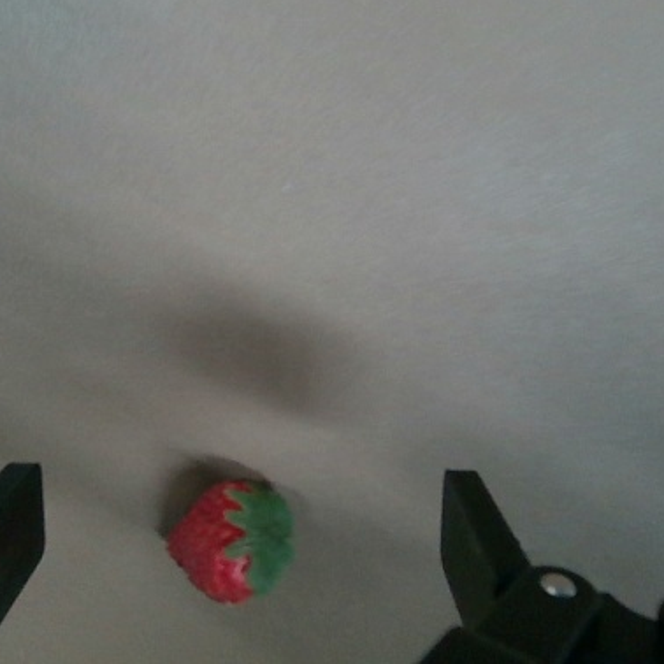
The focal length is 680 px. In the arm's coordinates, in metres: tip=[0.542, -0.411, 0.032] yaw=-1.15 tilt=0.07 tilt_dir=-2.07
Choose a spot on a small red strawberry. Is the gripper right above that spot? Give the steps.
Small red strawberry: at (232, 545)
Going straight down, the gripper lands at: (246, 445)
Gap right in the picture ≈ -0.004 m
Gap up in the picture ≈ -0.022 m
Picture right, in the arm's axes = (cos(yaw), sin(yaw)) = (cos(-1.15), sin(-1.15)) = (0.408, -0.913)
Picture up, in the arm's axes = (-sin(yaw), cos(yaw)) = (0.913, 0.408)
Move = gap right * picture right + gap up * picture up = -0.004 * (0.408, -0.913) + (-0.022) * (0.913, 0.408) = (-0.022, -0.005) m
New position = tip + move = (0.542, -0.411) + (-0.022, -0.005) = (0.520, -0.416) m
Distance to move = sqrt((-0.022)^2 + (-0.005)^2) = 0.023 m
Lined up (within 0.02 m)? 0.023 >= 0.02, so no
